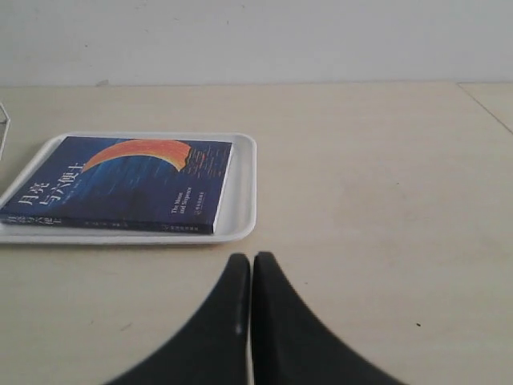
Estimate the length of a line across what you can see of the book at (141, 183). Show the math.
Real size ≈ 21.4 cm
Opposite edges: (29, 178), (223, 188)
Apparent size = √((223 − 29)² + (188 − 178)²) = 194 px
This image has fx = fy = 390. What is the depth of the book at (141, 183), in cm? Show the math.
Depth = focal length × real size / apparent size = 390 × 21.4 / 194 = 43.0 cm
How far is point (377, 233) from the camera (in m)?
0.38
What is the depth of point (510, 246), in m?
0.36
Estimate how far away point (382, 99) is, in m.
0.63
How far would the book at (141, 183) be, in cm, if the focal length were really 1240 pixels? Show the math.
Depth = focal length × real size / apparent size = 1240 × 21.4 / 194 = 136.8 cm
